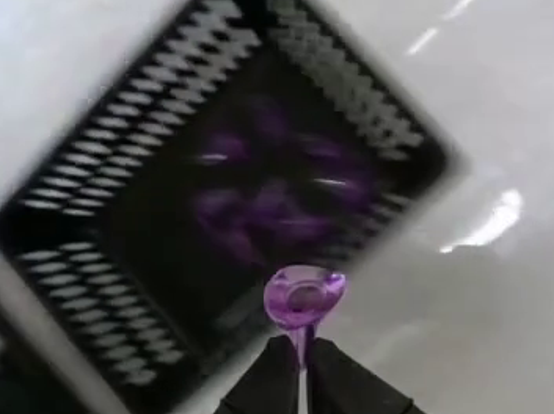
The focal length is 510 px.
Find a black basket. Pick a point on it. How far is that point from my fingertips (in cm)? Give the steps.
Where the fingertips would meet: pixel (303, 362), depth ~ 11.0 cm
Black basket: pixel (248, 156), depth ~ 23.5 cm
Forward = object depth - fingertip depth = 23.5 - 11.0 = 12.5 cm
Right of the fingertips ~ -1.3 cm
Down from the fingertips ~ -7.3 cm
Distance = sqrt(forward**2 + right**2 + down**2) = sqrt(12.5**2 + (-1.3)**2 + (-7.3)**2) = 14.5 cm
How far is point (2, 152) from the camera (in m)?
0.27
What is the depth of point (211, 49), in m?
0.21
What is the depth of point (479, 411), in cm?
22.9
